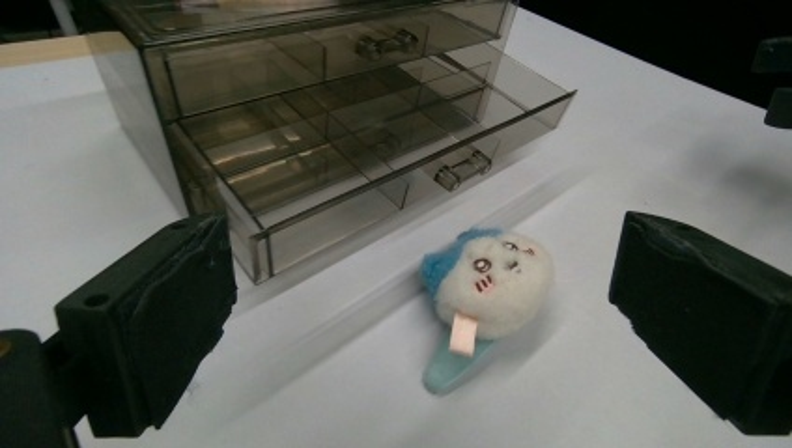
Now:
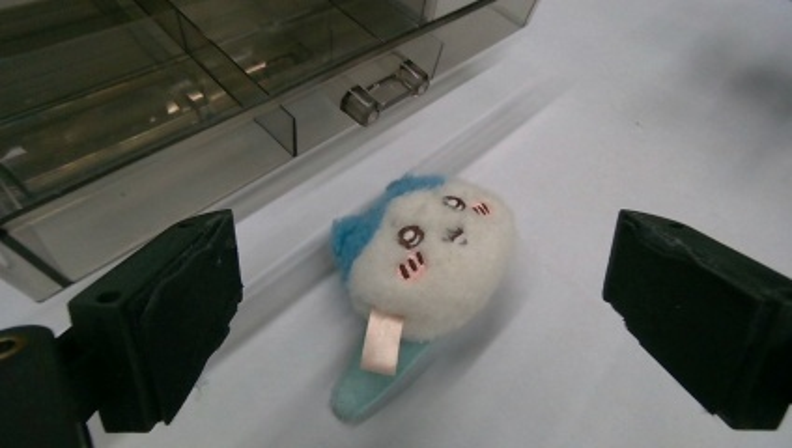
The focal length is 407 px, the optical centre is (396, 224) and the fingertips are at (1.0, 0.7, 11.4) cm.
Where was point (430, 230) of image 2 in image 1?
[495, 262]
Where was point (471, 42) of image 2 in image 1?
[518, 139]
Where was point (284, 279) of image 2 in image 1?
[385, 295]
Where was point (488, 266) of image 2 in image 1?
[535, 287]
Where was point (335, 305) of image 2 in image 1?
[423, 315]
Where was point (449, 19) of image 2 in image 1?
[505, 125]
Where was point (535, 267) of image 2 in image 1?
[567, 302]
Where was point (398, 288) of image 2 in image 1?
[475, 297]
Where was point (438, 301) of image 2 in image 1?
[502, 308]
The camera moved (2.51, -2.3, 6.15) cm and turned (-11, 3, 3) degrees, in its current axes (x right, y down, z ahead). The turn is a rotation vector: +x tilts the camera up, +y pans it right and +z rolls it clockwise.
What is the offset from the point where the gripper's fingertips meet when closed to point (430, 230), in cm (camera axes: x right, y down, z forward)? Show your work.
Same point in image 1: (495, 262)
Lens distortion: small
Corrected for the turn = (495, 262) rotated by (11, -3, -3) degrees = (473, 179)
Shift in y = 179 - 230 = -51 px
Pixels from centre = 179 - 224 = -45 px
Depth = (focal length × move down - pixels from centre × move ahead) / shift = (407 × (-2.3) - (-45) × 6.15) / (-51) = (-936.1 - (-276.75)) / (-51) = -659.35 / (-51) = 12.9 cm
Right of the camera = (x - centre x) × depth / focal length = (430 - 396) × 12.9 / 407 = 1.1 cm
Down from the camera = (y - centre y) × depth / focal length = (230 - 224) × 12.9 / 407 = 0.2 cm
Offset = (right, down, depth) - fingertips = (1.1, 0.2, 12.9) - (1.0, 0.7, 11.4) = (0.1, -0.5, 1.5) cm
Between the fingers? no
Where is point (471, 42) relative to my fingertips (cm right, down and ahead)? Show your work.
Same point in image 1: (518, 139)
Lens distortion: small
Corrected for the turn = (518, 139) rotated by (11, -3, -3) degrees = (495, 49)
Shift in x = 495 - 471 = 24 px
Pixels from centre = 495 - 396 = 99 px
Depth = (focal length × move right - pixels from centre × move ahead) / shift = (407 × 2.51 - 99 × 6.15) / 24 = (1021.57 - 608.85) / 24 = 412.72 / 24 = 17.2 cm
Right of the camera = (x - centre x) × depth / focal length = (471 - 396) × 17.2 / 407 = 3.2 cm
Down from the camera = (y - centre y) × depth / focal length = (42 - 224) × 17.2 / 407 = -7.7 cm
Offset = (right, down, depth) - fingertips = (3.2, -7.7, 17.2) - (1.0, 0.7, 11.4) = (2.2, -8.4, 5.8) cm
Between the fingers? no
